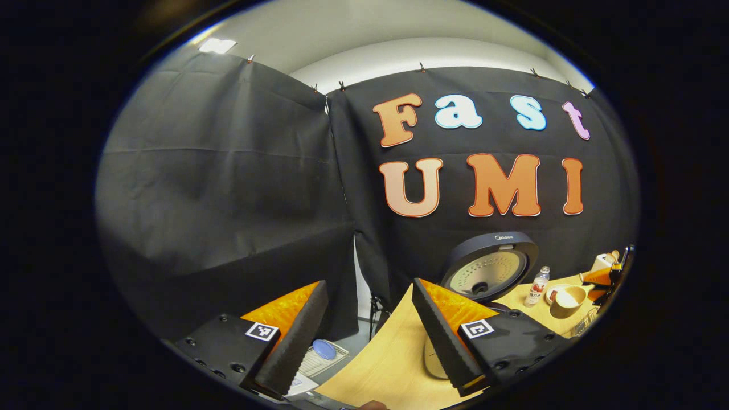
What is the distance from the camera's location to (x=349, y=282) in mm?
1091

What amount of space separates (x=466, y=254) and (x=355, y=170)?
87.2cm

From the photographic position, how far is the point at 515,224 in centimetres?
62.5

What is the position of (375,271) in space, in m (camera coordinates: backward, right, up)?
(-1.100, 0.060, -0.473)

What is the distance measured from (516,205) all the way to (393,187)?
0.634 metres

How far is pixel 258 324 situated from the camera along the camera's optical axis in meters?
0.065

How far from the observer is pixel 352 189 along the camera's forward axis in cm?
106.8

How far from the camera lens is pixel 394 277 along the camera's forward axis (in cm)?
110.1

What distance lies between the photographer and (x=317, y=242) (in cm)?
79.0

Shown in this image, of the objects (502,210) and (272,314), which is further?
(502,210)

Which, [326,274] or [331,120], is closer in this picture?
[326,274]

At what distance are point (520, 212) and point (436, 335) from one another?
0.836 metres

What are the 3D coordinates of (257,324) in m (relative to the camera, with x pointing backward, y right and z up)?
(-0.064, -0.057, -0.071)

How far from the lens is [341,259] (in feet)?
3.247

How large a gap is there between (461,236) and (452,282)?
1.673 ft

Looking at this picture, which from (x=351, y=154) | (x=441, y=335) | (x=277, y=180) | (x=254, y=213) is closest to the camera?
(x=441, y=335)

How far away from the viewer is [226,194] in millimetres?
430

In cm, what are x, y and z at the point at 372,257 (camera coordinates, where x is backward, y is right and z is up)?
(-110.1, 4.1, -36.1)

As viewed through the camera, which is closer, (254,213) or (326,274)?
(254,213)

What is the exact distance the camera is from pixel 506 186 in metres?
0.626

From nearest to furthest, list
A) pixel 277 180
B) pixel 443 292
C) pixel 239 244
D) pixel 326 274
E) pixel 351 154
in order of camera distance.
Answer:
pixel 443 292 → pixel 239 244 → pixel 277 180 → pixel 326 274 → pixel 351 154

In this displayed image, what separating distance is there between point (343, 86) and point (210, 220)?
122.1cm

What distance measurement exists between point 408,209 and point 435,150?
37.1 centimetres
